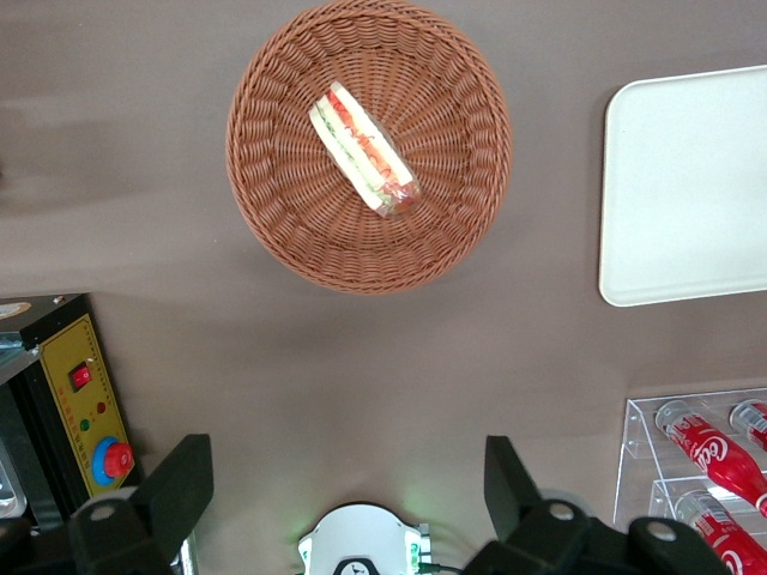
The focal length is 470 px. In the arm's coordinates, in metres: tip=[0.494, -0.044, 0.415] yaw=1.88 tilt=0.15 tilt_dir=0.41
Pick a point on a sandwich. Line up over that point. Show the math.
Sandwich: at (362, 149)
Spot straight below the gripper: (369, 232)
Gap right in the image: about -0.003 m
Gap up in the image: about 0.095 m
Image right, in the arm's axes = (cos(yaw), sin(yaw)) = (cos(1.88), sin(1.88)) = (-0.304, 0.953)
Image up, in the arm's axes = (-sin(yaw), cos(yaw)) = (-0.953, -0.304)
Move = gap right * image right + gap up * image up = -0.003 * (-0.304, 0.953) + 0.095 * (-0.953, -0.304) = (-0.090, -0.032) m
Goal = tip + move = (0.494, -0.044) + (-0.090, -0.032) = (0.404, -0.076) m
Length of the move = sqrt((-0.090)^2 + (-0.032)^2) = 0.096 m
Lined up to begin with (within 0.02 m)? 0.096 >= 0.02, so no
